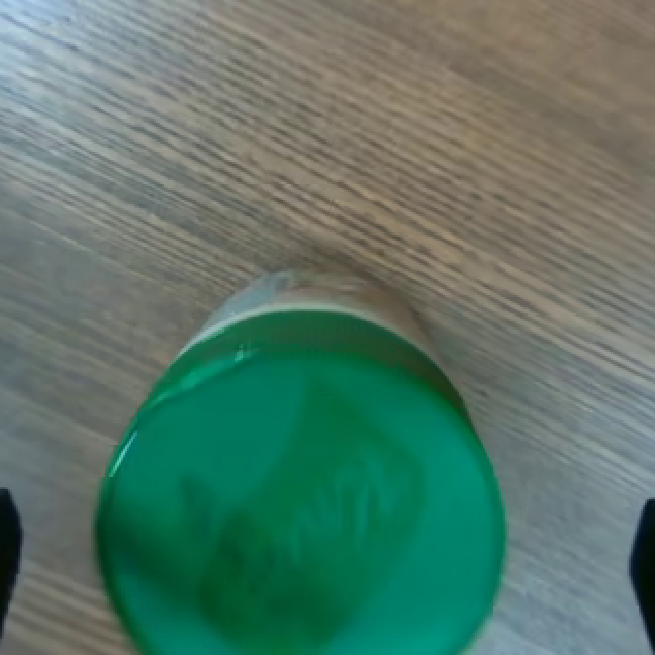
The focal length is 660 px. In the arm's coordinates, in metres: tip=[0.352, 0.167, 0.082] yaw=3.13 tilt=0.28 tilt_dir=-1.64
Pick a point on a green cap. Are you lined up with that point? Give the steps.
Green cap: at (302, 522)
Going straight down, the gripper lands at: (323, 523)
Gap right in the picture ≈ -0.003 m
Gap up in the picture ≈ 0.000 m
Picture right, in the arm's axes = (cos(yaw), sin(yaw)) = (cos(3.13), sin(3.13)) = (-1.000, 0.012)
Picture up, in the arm's axes = (-sin(yaw), cos(yaw)) = (-0.012, -1.000)
Move = gap right × picture right + gap up × picture up = -0.003 × (-1.000, 0.012) + 0.000 × (-0.012, -1.000) = (0.003, 0.000) m
Target = tip + move = (0.352, 0.167) + (0.003, 0.000) = (0.355, 0.167) m
Length of the move = √(0.003² + 0.000²) = 0.003 m
Lined up (within 0.02 m)? 0.003 < 0.02, so yes
